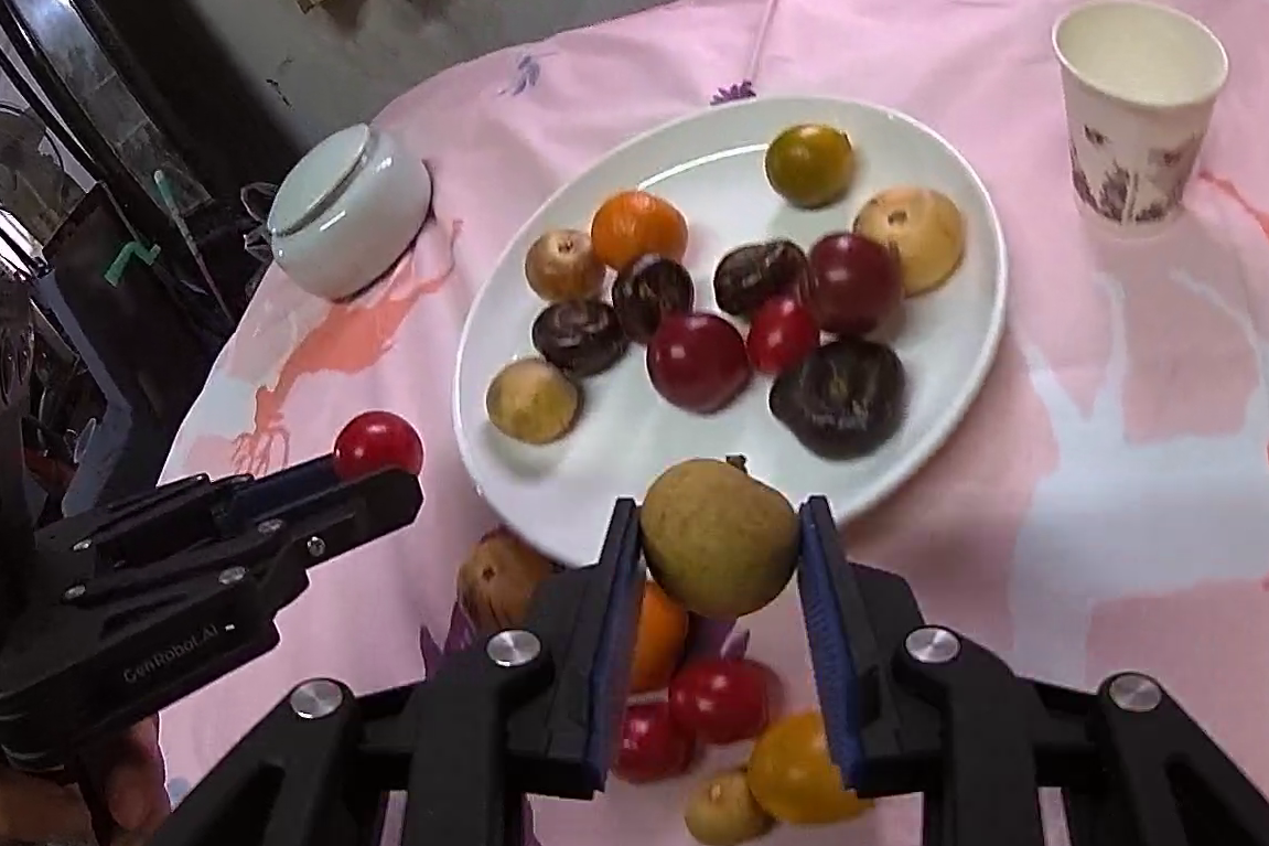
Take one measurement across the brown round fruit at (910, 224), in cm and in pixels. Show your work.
True size ≈ 4.4 cm
Endpoints: (883, 191), (951, 274)
Size in the image = √((951 − 883)² + (274 − 191)²) = 107 px
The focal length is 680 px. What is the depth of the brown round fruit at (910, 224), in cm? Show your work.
Depth = focal length × true size ÷ size in the image = 680 × 4.4 ÷ 107 = 28.0 cm
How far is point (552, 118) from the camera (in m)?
0.463
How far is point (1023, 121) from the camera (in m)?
0.309
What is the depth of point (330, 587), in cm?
30.8
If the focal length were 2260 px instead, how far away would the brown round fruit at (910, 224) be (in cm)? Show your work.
Depth = focal length × true size ÷ size in the image = 2260 × 4.4 ÷ 107 = 92.9 cm
